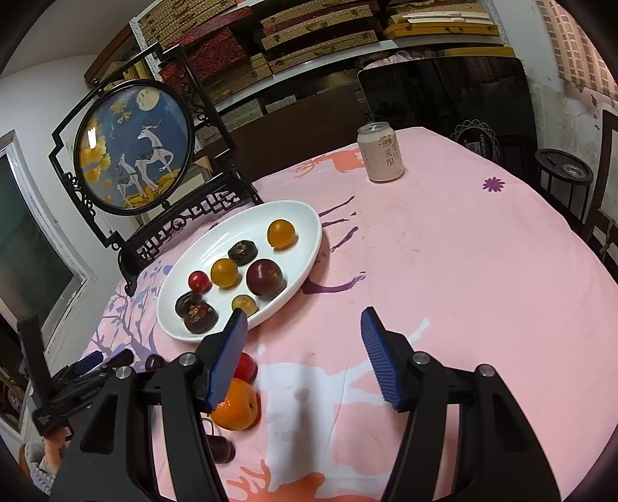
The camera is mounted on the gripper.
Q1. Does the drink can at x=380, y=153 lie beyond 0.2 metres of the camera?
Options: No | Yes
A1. Yes

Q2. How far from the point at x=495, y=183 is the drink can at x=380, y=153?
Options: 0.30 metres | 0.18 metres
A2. 0.18 metres

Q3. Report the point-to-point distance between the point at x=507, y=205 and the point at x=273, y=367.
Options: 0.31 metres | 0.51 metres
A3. 0.31 metres

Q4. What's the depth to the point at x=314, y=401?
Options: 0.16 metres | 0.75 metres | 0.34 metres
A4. 0.16 metres

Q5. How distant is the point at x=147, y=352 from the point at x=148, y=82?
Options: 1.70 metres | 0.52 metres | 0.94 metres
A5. 0.52 metres

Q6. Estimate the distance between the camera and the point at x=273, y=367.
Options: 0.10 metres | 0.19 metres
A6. 0.19 metres

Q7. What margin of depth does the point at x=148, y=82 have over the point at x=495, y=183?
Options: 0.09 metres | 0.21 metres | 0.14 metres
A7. 0.09 metres

